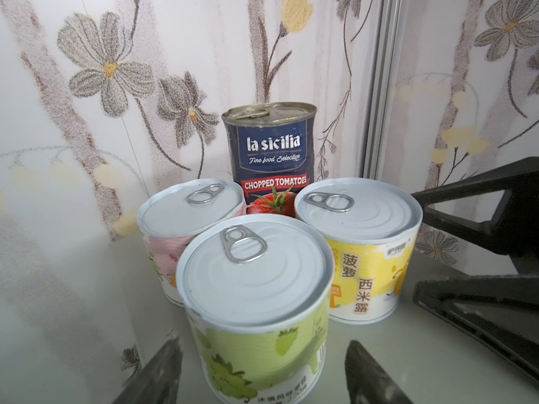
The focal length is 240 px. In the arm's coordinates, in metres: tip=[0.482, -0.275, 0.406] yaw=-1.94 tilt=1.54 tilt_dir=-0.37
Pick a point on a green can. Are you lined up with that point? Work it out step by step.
Green can: pixel (253, 296)
Spot straight below the gripper: (260, 349)
Error right in the picture: about -0.002 m
Error up in the picture: about 0.012 m
Picture right, in the arm's axes = (cos(yaw), sin(yaw)) = (cos(-1.94), sin(-1.94)) = (-0.361, -0.933)
Picture up, in the arm's axes = (-sin(yaw), cos(yaw)) = (0.933, -0.361)
Move = error right * picture right + error up * picture up = -0.002 * (-0.361, -0.933) + 0.012 * (0.933, -0.361) = (0.012, -0.002) m
Goal = tip + move = (0.482, -0.275) + (0.012, -0.002) = (0.494, -0.277) m
Length of the move = sqrt(0.012^2 + (-0.002)^2) = 0.012 m
Lined up (within 0.02 m)? 0.012 < 0.02, so yes
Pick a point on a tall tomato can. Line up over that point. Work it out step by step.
Tall tomato can: pixel (270, 148)
Spot straight below the gripper: (260, 349)
Error right in the picture: about 0.011 m
Error up in the picture: about 0.104 m
Picture right, in the arm's axes = (cos(yaw), sin(yaw)) = (cos(-1.94), sin(-1.94)) = (-0.361, -0.933)
Picture up, in the arm's axes = (-sin(yaw), cos(yaw)) = (0.933, -0.361)
Move = error right * picture right + error up * picture up = 0.011 * (-0.361, -0.933) + 0.104 * (0.933, -0.361) = (0.093, -0.048) m
Goal = tip + move = (0.482, -0.275) + (0.093, -0.048) = (0.575, -0.323) m
Length of the move = sqrt(0.093^2 + (-0.048)^2) = 0.105 m
Lined up to begin with (within 0.02 m)? 0.105 >= 0.02, so no
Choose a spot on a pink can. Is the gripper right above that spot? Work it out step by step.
Pink can: pixel (186, 211)
Spot straight below the gripper: (260, 349)
Error right in the picture: about -0.049 m
Error up in the picture: about 0.084 m
Picture right, in the arm's axes = (cos(yaw), sin(yaw)) = (cos(-1.94), sin(-1.94)) = (-0.361, -0.933)
Picture up, in the arm's axes = (-sin(yaw), cos(yaw)) = (0.933, -0.361)
Move = error right * picture right + error up * picture up = -0.049 * (-0.361, -0.933) + 0.084 * (0.933, -0.361) = (0.096, 0.015) m
Goal = tip + move = (0.482, -0.275) + (0.096, 0.015) = (0.578, -0.260) m
Length of the move = sqrt(0.096^2 + 0.015^2) = 0.097 m
Lined up (within 0.02 m)? 0.097 >= 0.02, so no
